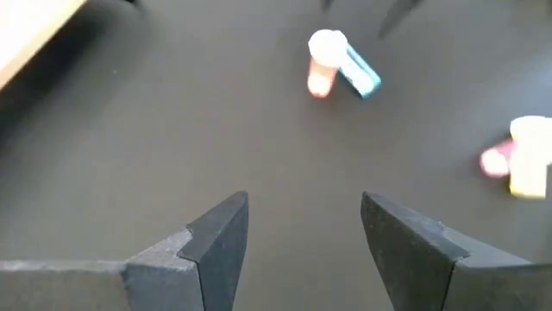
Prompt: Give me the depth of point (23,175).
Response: 24.9cm.

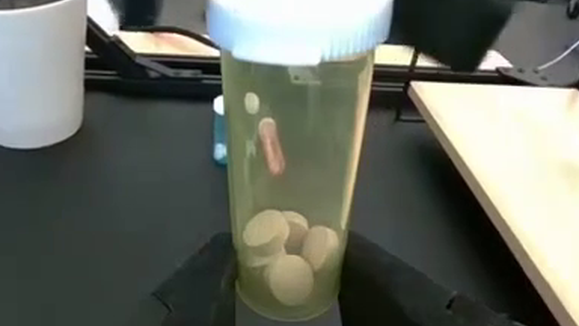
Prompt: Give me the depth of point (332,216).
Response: 9.1cm.

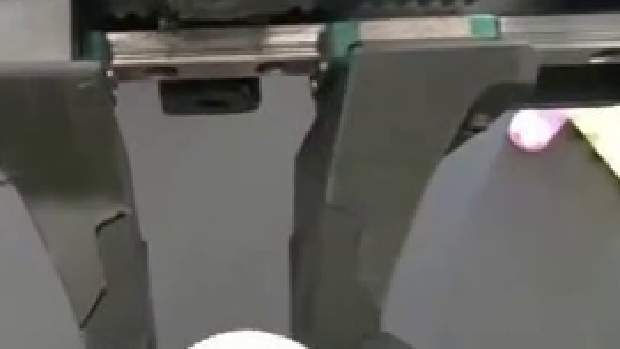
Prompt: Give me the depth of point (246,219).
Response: 36.0cm.

